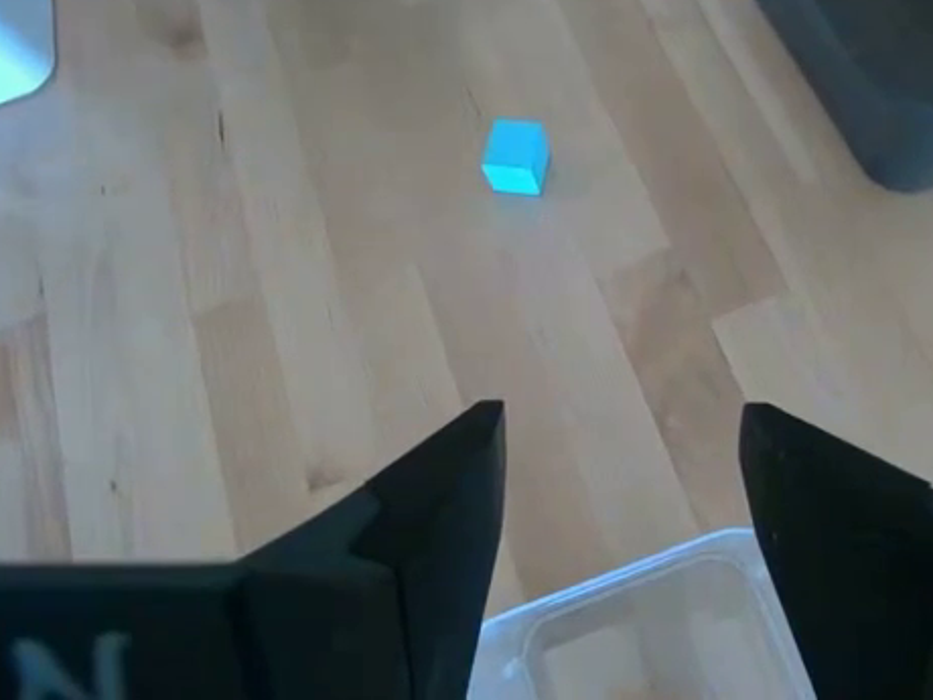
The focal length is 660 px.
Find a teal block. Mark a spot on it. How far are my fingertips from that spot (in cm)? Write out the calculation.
Where the fingertips would meet: at (619, 448), depth ≈ 10.9 cm
Teal block: at (514, 161), depth ≈ 36.8 cm
Ahead = object depth − fingertip depth = 36.8 − 10.9 = 25.9 cm
Right of the fingertips ≈ -3.4 cm
Down from the fingertips ≈ -11.8 cm
Straight-line distance = √(ahead² + right² + down²) = √(25.9² + (-3.4)² + (-11.8)²) = 28.7 cm
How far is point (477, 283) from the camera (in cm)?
38.0
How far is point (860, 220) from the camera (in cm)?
36.3
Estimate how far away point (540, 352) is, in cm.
36.3
